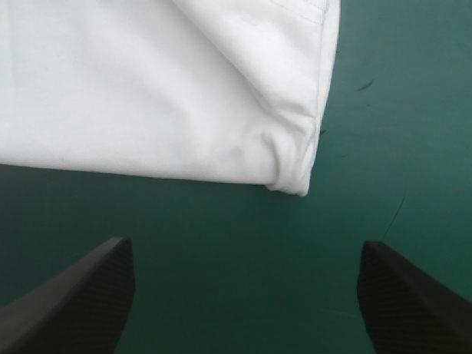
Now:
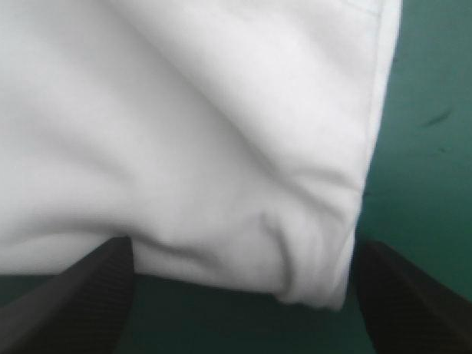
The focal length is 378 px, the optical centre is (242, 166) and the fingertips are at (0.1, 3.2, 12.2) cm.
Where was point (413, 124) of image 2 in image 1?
[350, 90]
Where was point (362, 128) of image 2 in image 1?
[314, 83]
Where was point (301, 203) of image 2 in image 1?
[282, 125]
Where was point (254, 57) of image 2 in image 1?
[256, 42]
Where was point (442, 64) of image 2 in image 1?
[366, 54]
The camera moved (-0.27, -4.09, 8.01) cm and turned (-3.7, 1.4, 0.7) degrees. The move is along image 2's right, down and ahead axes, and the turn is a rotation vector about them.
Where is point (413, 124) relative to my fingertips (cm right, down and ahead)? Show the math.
Same point in image 1: (350, 90)
Lens distortion: small
Corrected for the turn = (350, 90) rotated by (3.7, -1.4, -0.7) degrees = (341, 64)
Shift in x = 341 - 413 = -72 px
Pixels from centre = 341 - 242 = 99 px
Depth = (focal length × move right - pixels from centre × move ahead) / shift = (378 × (-0.27) - 99 × 8.01) / (-72) = (-102.06 - 792.99) / (-72) = -895.05 / (-72) = 12.4 cm
Right of the camera = (x - centre x) × depth / focal length = (413 - 242) × 12.4 / 378 = 5.6 cm
Down from the camera = (y - centre y) × depth / focal length = (124 - 166) × 12.4 / 378 = -1.4 cm
Offset = (right, down, depth) - fingertips = (5.6, -1.4, 12.4) - (0.1, 3.2, 12.2) = (5.5, -4.6, 0.2) cm
Between the fingers? no
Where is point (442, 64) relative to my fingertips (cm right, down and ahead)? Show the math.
Same point in image 1: (366, 54)
Lens distortion: small
Corrected for the turn = (366, 54) rotated by (3.7, -1.4, -0.7) degrees = (357, 26)
Shift in x = 357 - 442 = -85 px
Pixels from centre = 357 - 242 = 115 px
Depth = (focal length × move right - pixels from centre × move ahead) / shift = (378 × (-0.27) - 115 × 8.01) / (-85) = (-102.06 - 921.15) / (-85) = -1023.21 / (-85) = 12.0 cm
Right of the camera = (x - centre x) × depth / focal length = (442 - 242) × 12.0 / 378 = 6.3 cm
Down from the camera = (y - centre y) × depth / focal length = (64 - 166) × 12.0 / 378 = -3.2 cm
Offset = (right, down, depth) - fingertips = (6.3, -3.2, 12.0) - (0.1, 3.2, 12.2) = (6.2, -6.4, -0.2) cm
Between the fingers? no
